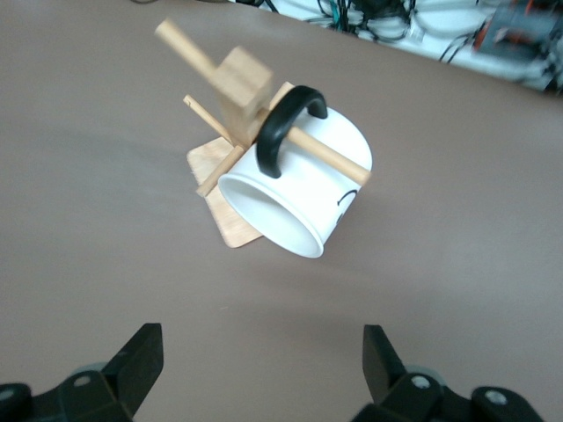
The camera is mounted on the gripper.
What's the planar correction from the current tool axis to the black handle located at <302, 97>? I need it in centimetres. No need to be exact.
Right: 2 centimetres, up: 13 centimetres
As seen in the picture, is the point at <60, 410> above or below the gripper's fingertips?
Below
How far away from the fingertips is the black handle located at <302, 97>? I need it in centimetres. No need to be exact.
14 centimetres
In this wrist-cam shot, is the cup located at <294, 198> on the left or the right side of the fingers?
Right
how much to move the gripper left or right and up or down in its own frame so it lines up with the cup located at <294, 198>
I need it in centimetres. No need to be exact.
Right: 2 centimetres, up: 7 centimetres
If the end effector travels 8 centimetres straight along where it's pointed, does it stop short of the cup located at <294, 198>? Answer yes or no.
No
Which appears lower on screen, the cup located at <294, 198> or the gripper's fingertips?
The gripper's fingertips
